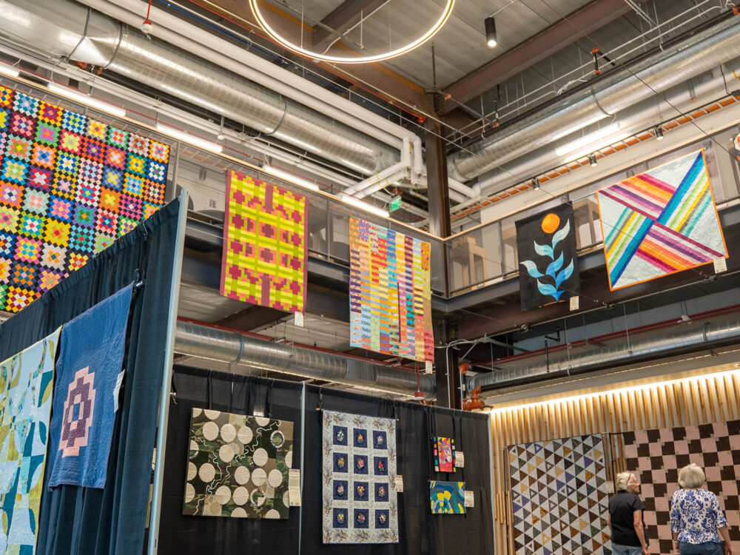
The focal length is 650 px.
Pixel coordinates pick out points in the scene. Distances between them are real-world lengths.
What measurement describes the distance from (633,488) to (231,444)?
14.0ft

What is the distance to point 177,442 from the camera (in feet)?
17.8

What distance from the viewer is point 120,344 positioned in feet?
11.9

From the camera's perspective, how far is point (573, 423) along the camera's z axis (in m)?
12.8

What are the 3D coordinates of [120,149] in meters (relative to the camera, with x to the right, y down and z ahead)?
(-3.29, -1.68, 8.52)

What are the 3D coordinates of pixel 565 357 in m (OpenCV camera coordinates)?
(3.69, 1.51, 12.19)

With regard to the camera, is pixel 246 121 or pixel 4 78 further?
pixel 246 121

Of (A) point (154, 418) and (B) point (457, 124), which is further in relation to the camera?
(B) point (457, 124)

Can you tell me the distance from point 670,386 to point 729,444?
145cm

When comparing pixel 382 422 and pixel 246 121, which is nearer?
pixel 382 422

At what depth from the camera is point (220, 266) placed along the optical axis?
885 cm

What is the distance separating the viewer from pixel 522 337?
47.2 ft

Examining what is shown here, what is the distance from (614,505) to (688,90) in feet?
26.3

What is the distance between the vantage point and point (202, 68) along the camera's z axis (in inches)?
417

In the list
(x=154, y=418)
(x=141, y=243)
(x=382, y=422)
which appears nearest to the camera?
(x=154, y=418)

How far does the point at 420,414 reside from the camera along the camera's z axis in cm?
761

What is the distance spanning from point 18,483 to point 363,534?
11.1ft

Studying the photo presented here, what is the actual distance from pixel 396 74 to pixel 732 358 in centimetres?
812

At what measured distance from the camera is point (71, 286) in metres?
4.82

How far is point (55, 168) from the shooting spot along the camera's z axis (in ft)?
25.8

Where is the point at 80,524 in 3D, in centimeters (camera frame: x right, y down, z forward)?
(-157, 134, 351)

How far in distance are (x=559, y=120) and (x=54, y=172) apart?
8751mm

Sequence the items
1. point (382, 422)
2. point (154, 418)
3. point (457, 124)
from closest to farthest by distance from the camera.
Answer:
point (154, 418) < point (382, 422) < point (457, 124)
